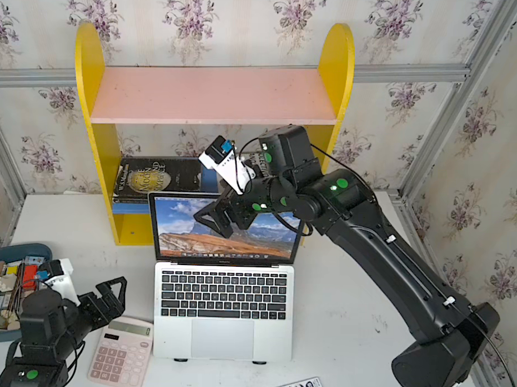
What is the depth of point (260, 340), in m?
0.888
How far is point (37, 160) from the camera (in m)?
1.182
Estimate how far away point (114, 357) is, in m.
0.885
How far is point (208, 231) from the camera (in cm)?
81.6
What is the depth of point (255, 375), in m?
0.879
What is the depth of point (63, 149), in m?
1.143
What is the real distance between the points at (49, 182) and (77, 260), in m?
0.310
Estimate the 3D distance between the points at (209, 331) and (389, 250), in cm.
48.8
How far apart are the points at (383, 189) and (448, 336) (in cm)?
91.8
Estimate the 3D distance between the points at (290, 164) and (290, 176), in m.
0.017
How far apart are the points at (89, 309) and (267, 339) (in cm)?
40.0
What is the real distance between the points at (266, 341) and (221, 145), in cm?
47.0
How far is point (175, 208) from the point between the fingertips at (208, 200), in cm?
6.8
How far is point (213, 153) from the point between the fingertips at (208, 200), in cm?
13.8
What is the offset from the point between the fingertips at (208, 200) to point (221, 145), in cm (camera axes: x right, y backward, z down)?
1.8, 12.1, -7.6
